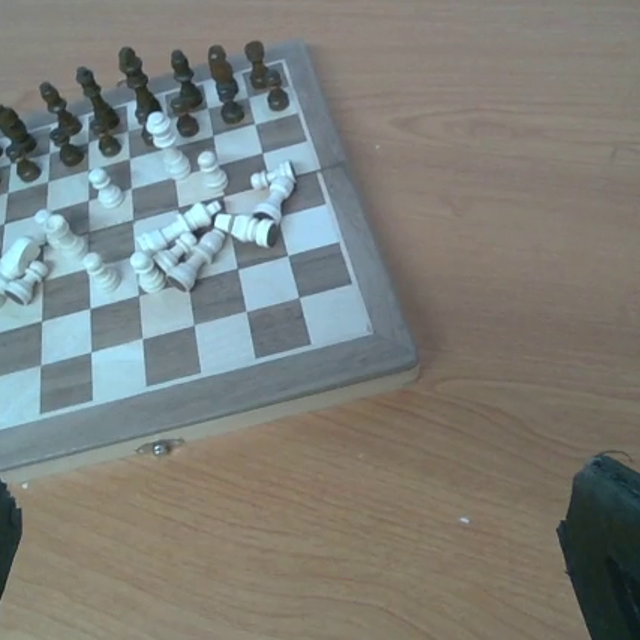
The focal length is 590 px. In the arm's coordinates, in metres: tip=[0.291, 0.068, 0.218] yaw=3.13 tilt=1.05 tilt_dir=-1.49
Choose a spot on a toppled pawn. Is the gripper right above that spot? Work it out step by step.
Toppled pawn: pixel (209, 246)
Where the gripper would land: (359, 606)
Gap right in the image ≈ -0.076 m
Gap up in the image ≈ 0.183 m
Image right, in the arm's axes = (cos(yaw), sin(yaw)) = (cos(3.13), sin(3.13)) = (-1.000, 0.012)
Image up, in the arm's axes = (-sin(yaw), cos(yaw)) = (-0.012, -1.000)
Move = gap right * image right + gap up * image up = -0.076 * (-1.000, 0.012) + 0.183 * (-0.012, -1.000) = (0.074, -0.184) m
Goal = tip + move = (0.291, 0.068) + (0.074, -0.184) = (0.365, -0.116) m
Distance to move = sqrt(0.074^2 + (-0.184)^2) = 0.198 m
Lined up (within 0.02 m)? 0.198 >= 0.02, so no
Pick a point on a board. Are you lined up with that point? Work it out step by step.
Board: pixel (81, 376)
Where the gripper would land: (359, 606)
Gap right in the image ≈ -0.146 m
Gap up in the image ≈ 0.109 m
Image right, in the arm's axes = (cos(yaw), sin(yaw)) = (cos(3.13), sin(3.13)) = (-1.000, 0.012)
Image up, in the arm's axes = (-sin(yaw), cos(yaw)) = (-0.012, -1.000)
Move = gap right * image right + gap up * image up = -0.146 * (-1.000, 0.012) + 0.109 * (-0.012, -1.000) = (0.145, -0.111) m
Goal = tip + move = (0.291, 0.068) + (0.145, -0.111) = (0.436, -0.043) m
Distance to move = sqrt(0.145^2 + (-0.111)^2) = 0.183 m
Lined up (within 0.02 m)? 0.183 >= 0.02, so no
